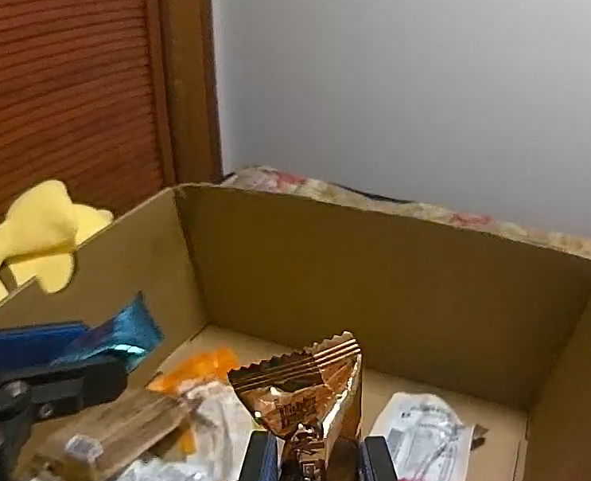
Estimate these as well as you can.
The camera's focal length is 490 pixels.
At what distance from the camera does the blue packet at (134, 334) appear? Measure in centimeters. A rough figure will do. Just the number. 18
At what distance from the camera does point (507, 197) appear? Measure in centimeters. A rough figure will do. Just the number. 186
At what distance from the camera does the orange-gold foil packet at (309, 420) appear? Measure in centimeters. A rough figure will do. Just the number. 11
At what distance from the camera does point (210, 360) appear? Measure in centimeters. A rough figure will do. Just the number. 34
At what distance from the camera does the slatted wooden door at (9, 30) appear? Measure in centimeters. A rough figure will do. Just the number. 76
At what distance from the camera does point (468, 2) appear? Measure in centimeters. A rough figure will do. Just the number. 160
